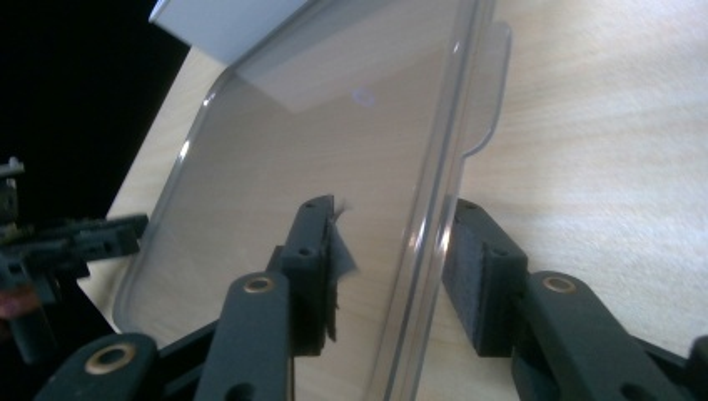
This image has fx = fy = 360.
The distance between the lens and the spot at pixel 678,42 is 0.102m.
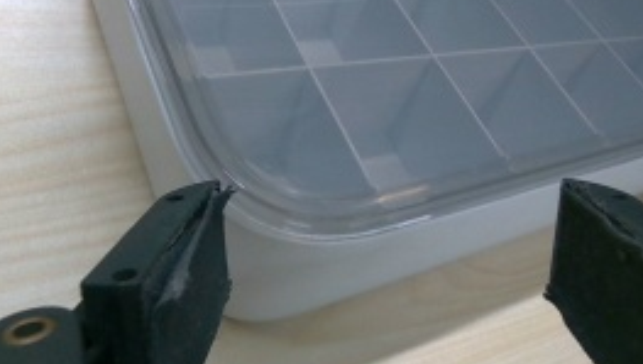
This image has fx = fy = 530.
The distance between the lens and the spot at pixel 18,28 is 0.240m.
